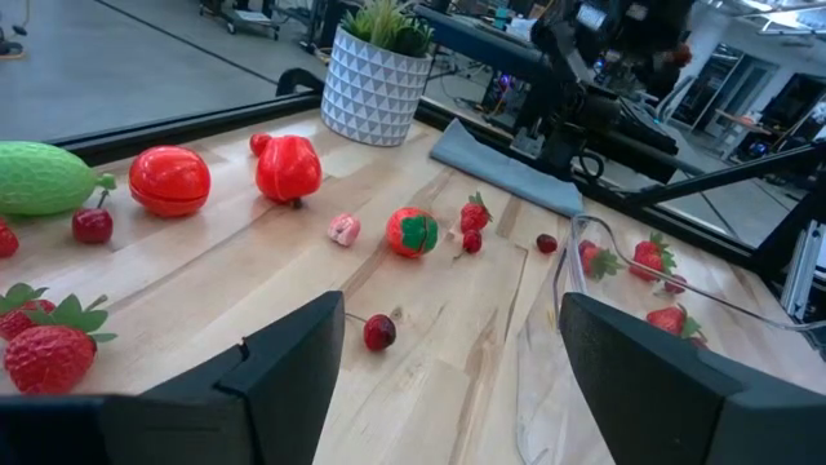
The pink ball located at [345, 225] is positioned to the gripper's left.
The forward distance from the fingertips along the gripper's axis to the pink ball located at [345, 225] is 23.0 centimetres.
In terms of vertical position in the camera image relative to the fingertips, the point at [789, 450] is further down.
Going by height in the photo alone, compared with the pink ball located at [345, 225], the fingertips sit lower.
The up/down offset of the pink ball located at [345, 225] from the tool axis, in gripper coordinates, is 5.3 centimetres down.
